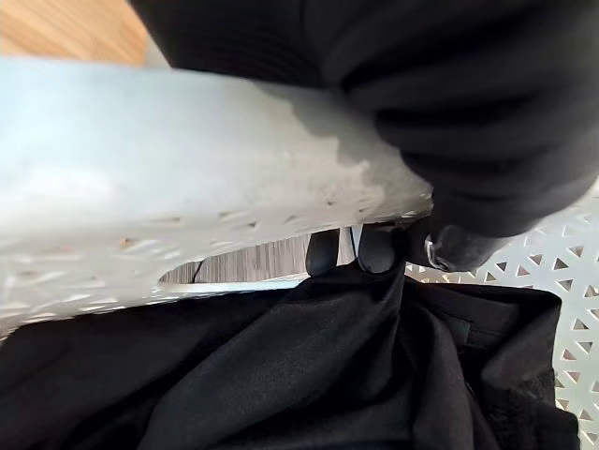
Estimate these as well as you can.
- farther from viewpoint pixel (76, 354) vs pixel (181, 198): pixel (76, 354)
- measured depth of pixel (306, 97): 5.3 cm
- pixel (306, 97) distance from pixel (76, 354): 7.8 cm
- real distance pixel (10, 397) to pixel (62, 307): 2.1 cm
